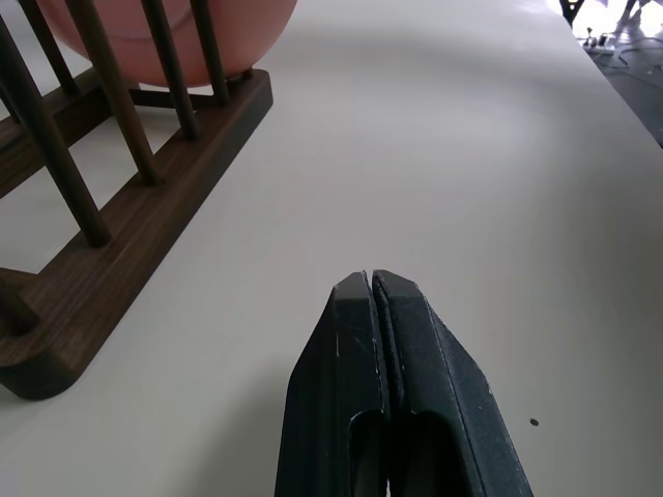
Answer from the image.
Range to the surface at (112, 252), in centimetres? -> Approximately 15.0 cm
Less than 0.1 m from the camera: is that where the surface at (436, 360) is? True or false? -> True
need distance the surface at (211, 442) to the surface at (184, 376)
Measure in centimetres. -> Approximately 2.5 cm
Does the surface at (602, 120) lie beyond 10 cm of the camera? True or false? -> True
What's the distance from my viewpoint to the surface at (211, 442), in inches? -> Approximately 4.5 in
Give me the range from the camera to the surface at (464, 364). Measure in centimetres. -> Approximately 6.7 cm
